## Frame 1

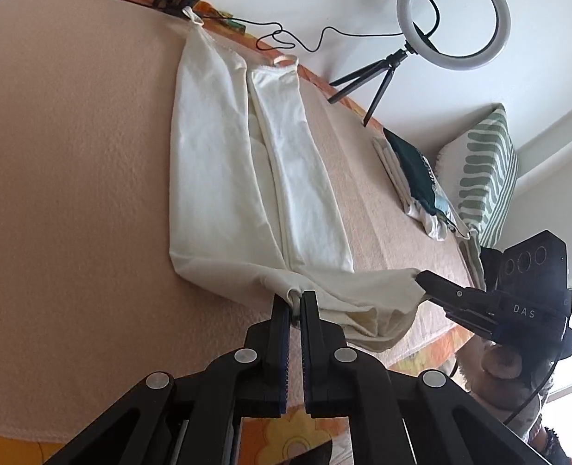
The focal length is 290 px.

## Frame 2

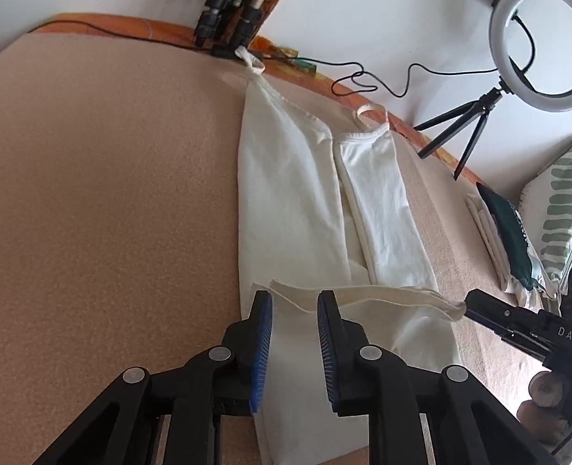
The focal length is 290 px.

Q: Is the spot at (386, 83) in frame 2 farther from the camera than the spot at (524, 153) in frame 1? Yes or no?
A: No
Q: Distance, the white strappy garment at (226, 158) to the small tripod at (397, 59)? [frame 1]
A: 47.8cm
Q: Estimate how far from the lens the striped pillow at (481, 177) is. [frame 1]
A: 80.3cm
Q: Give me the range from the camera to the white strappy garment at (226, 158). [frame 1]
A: 24.9cm
